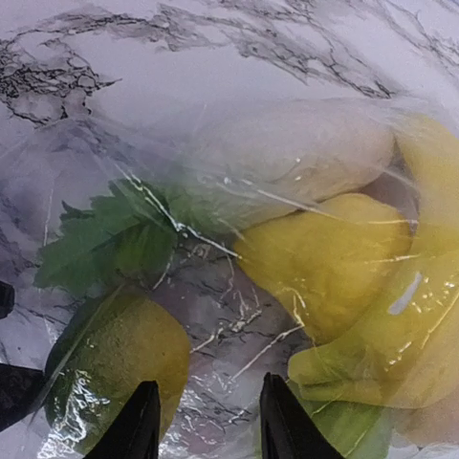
[request] If the banana @ (415,344) rolls and bumps the lemon @ (323,262), does the lemon @ (323,262) get pushed left or right as the camera sees it?
[reply] left
[request] Which direction, left or right, must x grow across the image so that the lemon @ (323,262) gets a larger x than the banana @ (415,344)?
[reply] left
[request] For a loop over y counting down from height-1 in top-left-origin pixel coordinates, which is reached first, the banana @ (415,344) or the lemon @ (323,262)?
[reply] the banana
[request] To drag a selection box from the center of the banana @ (415,344) to the center of the lemon @ (323,262) in top-origin pixel coordinates, would the y displacement be negative or positive?
[reply] negative
